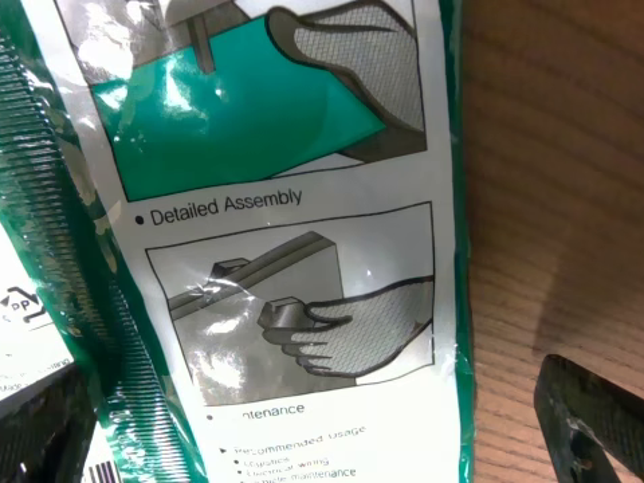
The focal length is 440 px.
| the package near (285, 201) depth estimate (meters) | 0.081 |
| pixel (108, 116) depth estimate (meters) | 0.072 |
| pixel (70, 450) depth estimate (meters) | 0.085 |
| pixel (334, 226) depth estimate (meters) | 0.083 |
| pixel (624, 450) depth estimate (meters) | 0.071 |
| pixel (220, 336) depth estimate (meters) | 0.092 |
